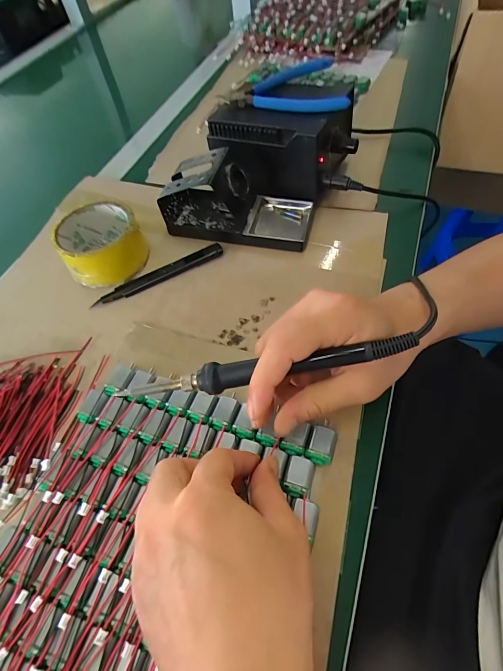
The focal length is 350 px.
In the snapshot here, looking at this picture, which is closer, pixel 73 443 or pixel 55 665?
pixel 55 665

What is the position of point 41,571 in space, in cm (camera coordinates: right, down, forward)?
(-13.7, 15.4, 22.9)

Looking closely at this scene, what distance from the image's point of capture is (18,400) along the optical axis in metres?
0.308

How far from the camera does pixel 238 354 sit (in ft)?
1.062

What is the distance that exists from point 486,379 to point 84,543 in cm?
50.7

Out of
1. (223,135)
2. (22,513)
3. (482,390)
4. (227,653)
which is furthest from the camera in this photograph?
(482,390)

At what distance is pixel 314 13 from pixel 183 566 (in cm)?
86.3

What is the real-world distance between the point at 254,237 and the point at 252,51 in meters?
0.512

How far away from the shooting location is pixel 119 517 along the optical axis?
0.244 meters

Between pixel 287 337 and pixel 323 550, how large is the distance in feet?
0.486

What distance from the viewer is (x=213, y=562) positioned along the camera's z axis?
0.490ft

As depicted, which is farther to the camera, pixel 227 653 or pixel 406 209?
pixel 406 209

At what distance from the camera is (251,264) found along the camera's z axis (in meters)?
0.383

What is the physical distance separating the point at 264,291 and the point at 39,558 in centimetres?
27.7

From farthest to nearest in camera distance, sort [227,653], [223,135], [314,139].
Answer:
[223,135], [314,139], [227,653]

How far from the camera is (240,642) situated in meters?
0.137

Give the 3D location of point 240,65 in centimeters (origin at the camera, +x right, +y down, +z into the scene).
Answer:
(-2.0, -49.2, 64.2)

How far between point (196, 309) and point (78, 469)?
173mm

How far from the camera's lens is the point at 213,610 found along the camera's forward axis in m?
0.141

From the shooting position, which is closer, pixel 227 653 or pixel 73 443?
pixel 227 653

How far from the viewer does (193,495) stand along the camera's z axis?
0.551ft

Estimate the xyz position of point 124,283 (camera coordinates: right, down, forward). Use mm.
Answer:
(-135, -55, 373)

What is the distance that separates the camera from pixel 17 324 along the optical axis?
1.184 feet
